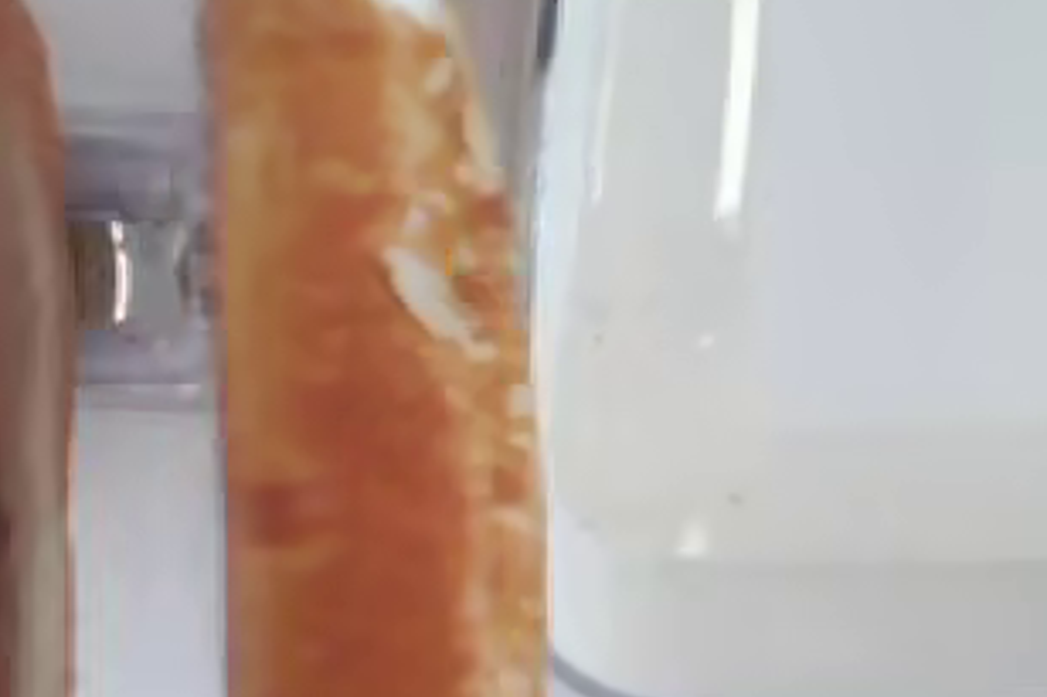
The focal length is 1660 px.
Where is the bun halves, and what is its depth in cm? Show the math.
Location: (365, 494)
Endpoints: (227, 523), (546, 510)
Span in pixels = sqrt((546 - 227)^2 + (523 - 510)^2) = 319 px
Real span ≈ 1.7 cm
Distance from the camera = focal length * real span / span in pixels = 1660 * 1.7 / 319 = 8.8 cm
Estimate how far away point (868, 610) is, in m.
0.23
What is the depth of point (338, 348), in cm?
8.8
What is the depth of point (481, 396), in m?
0.09
